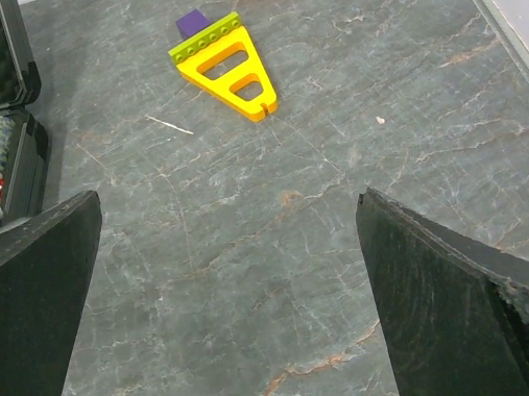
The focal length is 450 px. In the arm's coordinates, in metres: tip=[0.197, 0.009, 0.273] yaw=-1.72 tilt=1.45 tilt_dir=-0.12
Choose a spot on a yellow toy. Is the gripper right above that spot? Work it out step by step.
Yellow toy: pixel (225, 68)
Where the gripper would land: (306, 336)
Offset right in the image ≈ -0.071 m
Offset up in the image ≈ 0.302 m
Image right, in the arm's axes = (cos(yaw), sin(yaw)) = (cos(-1.72), sin(-1.72)) = (-0.149, -0.989)
Image up, in the arm's axes = (-sin(yaw), cos(yaw)) = (0.989, -0.149)
Move = offset right * image right + offset up * image up = -0.071 * (-0.149, -0.989) + 0.302 * (0.989, -0.149) = (0.309, 0.025) m
Goal = tip + move = (0.197, 0.009) + (0.309, 0.025) = (0.506, 0.034) m
Length of the move = sqrt(0.309^2 + 0.025^2) = 0.310 m
Lined up (within 0.02 m)? 0.310 >= 0.02, so no
